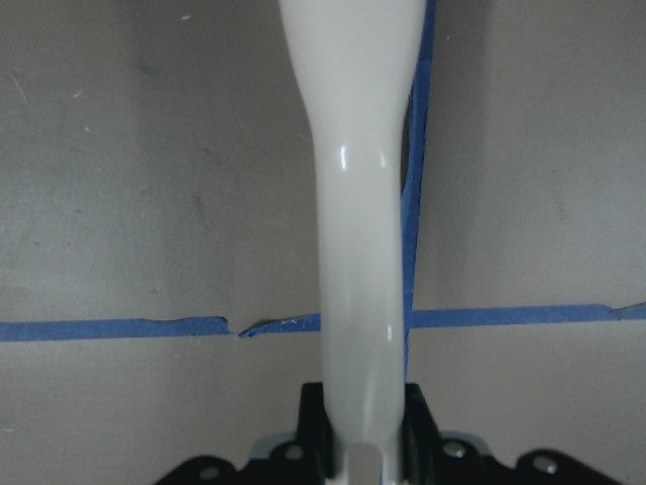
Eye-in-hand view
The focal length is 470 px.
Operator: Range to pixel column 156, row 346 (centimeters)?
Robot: ~22.4 centimeters
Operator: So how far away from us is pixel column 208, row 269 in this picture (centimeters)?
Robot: ~21.2 centimeters
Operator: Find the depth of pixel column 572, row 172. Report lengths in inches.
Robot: ~8.2 inches
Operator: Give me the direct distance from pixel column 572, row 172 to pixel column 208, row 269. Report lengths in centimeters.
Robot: ~16.9 centimeters
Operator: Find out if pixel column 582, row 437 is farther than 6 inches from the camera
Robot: yes
